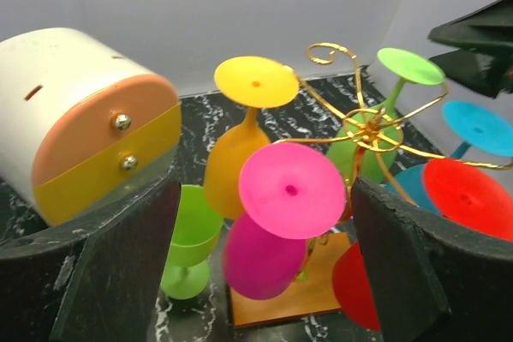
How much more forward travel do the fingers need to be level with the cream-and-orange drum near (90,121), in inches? approximately 6.9 inches
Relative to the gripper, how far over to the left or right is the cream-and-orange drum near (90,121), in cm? left 20.1 centimetres
